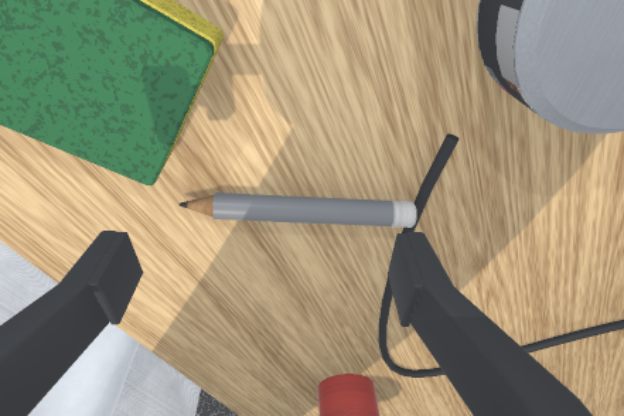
[request] The can at (x=616, y=21) right of the gripper?
[reply] Yep
[request] Which way should the end effector shift to line up with the marker, left or right?
[reply] right
[request] What distance is the marker from the camera at? Use inches.
[reply] 6.5
[request] Test item: indicate whether the sponge is located left or right of the gripper.
[reply] left
[request] Quick check: fingertips to the can at (x=616, y=21), along the approach axis, how far? Use inches.
[reply] 1.5
[request] Tell me the along-axis distance from the gripper's tips to the spot at pixel (x=594, y=163). Use inches.
[reply] 2.9
[request] Give the straight-line distance between the cylinder at (x=348, y=406) and the tool tip. Use inches.
[reply] 9.3
